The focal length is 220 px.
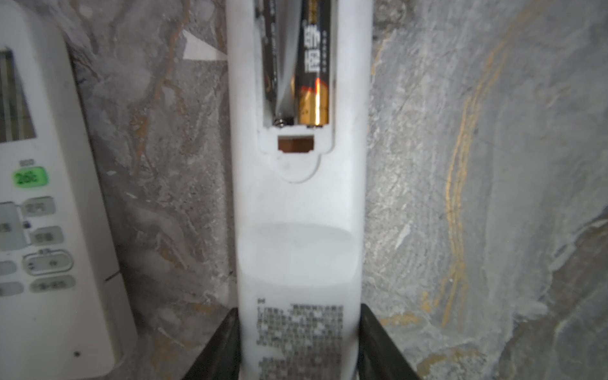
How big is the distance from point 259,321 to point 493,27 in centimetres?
14.1

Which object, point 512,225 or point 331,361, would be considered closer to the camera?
point 331,361

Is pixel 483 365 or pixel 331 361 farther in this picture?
pixel 483 365

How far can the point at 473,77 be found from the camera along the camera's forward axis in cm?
9.1

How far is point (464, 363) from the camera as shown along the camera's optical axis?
0.352ft

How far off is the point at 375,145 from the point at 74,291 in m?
0.131

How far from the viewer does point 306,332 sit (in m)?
0.079

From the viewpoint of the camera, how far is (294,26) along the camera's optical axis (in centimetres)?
7.1

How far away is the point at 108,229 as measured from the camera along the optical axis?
0.288 feet

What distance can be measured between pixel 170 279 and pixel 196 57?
91 mm

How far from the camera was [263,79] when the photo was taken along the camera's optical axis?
0.074 metres

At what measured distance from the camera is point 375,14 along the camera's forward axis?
87mm

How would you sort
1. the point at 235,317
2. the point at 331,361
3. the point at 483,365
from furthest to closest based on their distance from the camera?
the point at 483,365 → the point at 235,317 → the point at 331,361

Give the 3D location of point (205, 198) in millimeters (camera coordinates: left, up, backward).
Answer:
(43, -4, -93)

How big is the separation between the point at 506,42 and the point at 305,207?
0.334 feet

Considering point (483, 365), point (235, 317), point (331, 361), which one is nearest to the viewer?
point (331, 361)

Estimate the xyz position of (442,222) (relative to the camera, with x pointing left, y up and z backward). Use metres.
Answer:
(-0.061, -0.014, -0.098)

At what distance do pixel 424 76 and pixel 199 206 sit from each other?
0.108 m

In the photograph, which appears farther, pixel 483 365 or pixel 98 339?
pixel 483 365

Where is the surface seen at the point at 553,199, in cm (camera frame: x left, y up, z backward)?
(-11.0, -0.4, -9.9)

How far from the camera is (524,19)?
0.294ft

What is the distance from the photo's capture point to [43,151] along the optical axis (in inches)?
2.89

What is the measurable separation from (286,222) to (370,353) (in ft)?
0.164
